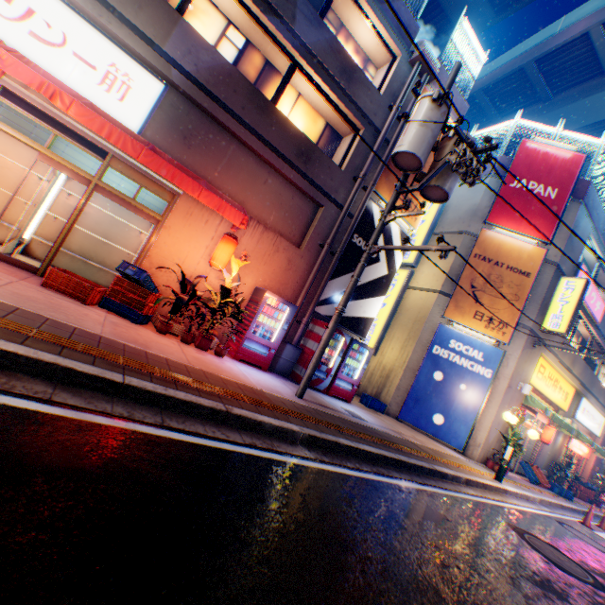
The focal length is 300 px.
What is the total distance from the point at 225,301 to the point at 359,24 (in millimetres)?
10212

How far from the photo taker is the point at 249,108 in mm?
8094

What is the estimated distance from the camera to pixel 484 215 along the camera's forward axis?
1354 centimetres

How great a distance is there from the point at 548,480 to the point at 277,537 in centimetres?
2085

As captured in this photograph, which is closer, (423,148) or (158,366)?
(158,366)

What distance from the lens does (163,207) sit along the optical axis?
9.20 meters

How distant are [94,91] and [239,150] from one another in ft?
11.0

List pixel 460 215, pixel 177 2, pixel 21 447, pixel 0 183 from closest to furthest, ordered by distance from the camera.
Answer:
pixel 21 447 < pixel 0 183 < pixel 177 2 < pixel 460 215

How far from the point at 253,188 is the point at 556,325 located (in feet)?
42.6

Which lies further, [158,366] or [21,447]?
[158,366]

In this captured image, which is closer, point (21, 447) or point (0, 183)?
point (21, 447)

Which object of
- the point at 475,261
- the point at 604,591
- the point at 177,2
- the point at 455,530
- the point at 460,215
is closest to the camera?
the point at 455,530

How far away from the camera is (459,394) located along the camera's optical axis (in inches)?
478

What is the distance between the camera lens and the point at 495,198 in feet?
43.9

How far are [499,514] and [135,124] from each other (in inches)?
478

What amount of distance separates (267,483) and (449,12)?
29906 mm

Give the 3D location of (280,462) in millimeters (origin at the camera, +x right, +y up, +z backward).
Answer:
(-288, -2080, -3928)

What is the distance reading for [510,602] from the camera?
3.32m

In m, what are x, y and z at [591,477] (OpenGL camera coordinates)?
(19.09, -11.59, -20.00)

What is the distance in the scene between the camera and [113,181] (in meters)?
8.49

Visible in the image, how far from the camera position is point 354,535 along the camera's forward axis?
123 inches

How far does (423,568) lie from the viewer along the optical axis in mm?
3135

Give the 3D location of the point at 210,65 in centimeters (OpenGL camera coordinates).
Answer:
(-228, 586, -748)
